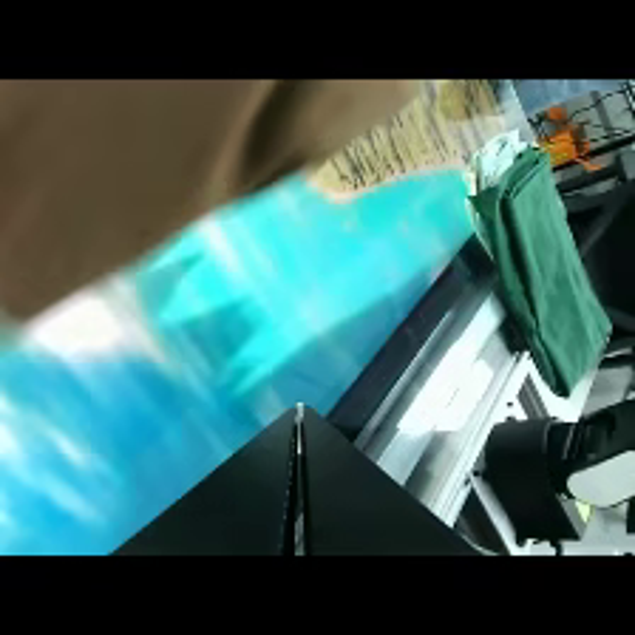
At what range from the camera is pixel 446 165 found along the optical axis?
0.880m

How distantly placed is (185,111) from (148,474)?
29.9 centimetres

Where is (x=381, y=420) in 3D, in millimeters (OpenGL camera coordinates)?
(88, -96, -706)

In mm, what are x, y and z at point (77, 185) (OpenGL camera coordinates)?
(-156, 102, -487)

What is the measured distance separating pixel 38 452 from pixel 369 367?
366 mm

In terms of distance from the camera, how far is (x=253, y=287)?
1.980 feet

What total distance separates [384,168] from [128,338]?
404 millimetres

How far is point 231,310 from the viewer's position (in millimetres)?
579

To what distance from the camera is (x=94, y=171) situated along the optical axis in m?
0.499

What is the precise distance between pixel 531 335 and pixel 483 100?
0.349 m

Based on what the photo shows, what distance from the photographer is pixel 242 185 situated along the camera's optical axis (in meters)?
0.609

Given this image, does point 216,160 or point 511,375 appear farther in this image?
point 511,375

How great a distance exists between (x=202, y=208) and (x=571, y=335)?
0.633 m

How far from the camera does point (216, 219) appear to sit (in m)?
0.581

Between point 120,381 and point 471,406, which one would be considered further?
point 471,406

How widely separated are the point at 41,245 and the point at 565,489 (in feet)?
1.934

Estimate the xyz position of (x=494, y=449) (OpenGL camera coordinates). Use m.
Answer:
(0.228, -0.139, -0.780)

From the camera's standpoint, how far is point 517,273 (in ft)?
3.005

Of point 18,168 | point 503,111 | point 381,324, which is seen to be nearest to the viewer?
point 18,168

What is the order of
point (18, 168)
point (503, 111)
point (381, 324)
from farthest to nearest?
point (503, 111)
point (381, 324)
point (18, 168)

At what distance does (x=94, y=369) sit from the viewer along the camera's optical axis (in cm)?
47.6

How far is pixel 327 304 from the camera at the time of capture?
0.673 meters
